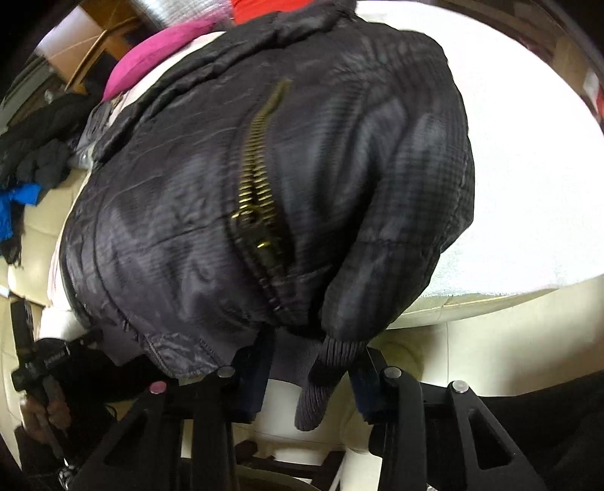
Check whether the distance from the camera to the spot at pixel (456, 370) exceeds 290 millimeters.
yes
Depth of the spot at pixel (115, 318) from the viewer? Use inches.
8.1 inches.
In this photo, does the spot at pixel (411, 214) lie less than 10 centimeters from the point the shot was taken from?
yes
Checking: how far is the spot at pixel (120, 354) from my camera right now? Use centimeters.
Its depth is about 23.5 centimeters.
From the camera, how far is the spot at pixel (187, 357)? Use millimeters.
It's 224 millimeters away.
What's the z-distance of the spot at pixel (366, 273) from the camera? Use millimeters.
The spot at pixel (366, 273) sits about 82 millimeters away.
